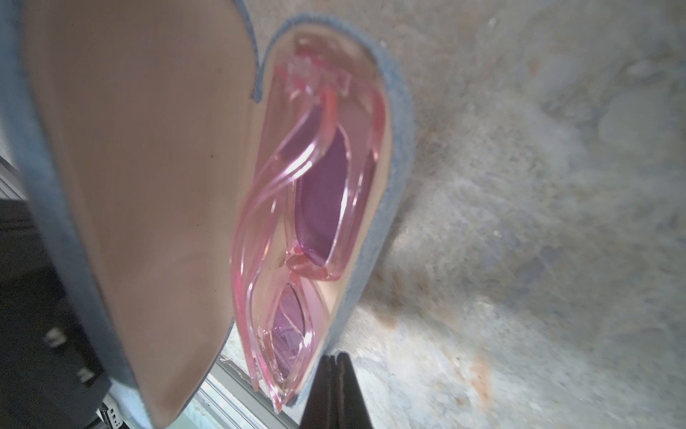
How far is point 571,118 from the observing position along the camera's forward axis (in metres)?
0.06

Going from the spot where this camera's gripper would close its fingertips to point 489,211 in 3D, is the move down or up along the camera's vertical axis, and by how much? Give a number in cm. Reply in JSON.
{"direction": "up", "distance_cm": 5.4}

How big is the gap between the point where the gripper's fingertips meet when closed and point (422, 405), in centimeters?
5.9

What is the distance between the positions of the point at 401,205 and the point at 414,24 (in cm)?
5.3

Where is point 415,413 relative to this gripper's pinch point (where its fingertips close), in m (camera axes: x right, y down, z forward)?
(0.041, 0.040, 0.027)

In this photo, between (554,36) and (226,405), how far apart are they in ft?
1.04

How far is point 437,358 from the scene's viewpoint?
0.10 metres

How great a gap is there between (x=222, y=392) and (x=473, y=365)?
0.766ft

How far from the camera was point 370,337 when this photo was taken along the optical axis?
0.12 meters

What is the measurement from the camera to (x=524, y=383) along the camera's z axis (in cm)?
9.0

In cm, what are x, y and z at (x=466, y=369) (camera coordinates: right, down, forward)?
(5.5, 5.7, 10.0)

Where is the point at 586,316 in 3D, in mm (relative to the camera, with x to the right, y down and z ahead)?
(78, 27, 74)

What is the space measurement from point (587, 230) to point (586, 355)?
0.133ft

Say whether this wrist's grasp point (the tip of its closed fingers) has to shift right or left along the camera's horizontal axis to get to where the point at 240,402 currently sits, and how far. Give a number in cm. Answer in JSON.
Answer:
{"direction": "left", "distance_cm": 8.7}

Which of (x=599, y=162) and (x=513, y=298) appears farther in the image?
(x=513, y=298)

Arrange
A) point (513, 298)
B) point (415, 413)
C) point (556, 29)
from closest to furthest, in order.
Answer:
point (556, 29) → point (513, 298) → point (415, 413)

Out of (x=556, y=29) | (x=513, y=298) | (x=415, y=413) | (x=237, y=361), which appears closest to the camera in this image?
(x=556, y=29)

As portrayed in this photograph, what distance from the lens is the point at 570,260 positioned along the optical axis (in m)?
0.07

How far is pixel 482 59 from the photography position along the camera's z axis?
0.07 m

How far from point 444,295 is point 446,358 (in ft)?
0.10

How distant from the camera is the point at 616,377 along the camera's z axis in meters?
0.07

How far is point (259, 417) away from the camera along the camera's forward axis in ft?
0.70

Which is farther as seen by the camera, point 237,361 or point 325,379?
point 237,361

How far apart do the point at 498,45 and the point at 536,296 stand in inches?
2.84

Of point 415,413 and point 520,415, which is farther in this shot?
point 415,413

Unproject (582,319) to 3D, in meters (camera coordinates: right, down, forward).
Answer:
(0.077, 0.028, 0.075)

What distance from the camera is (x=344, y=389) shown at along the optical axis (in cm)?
7.3
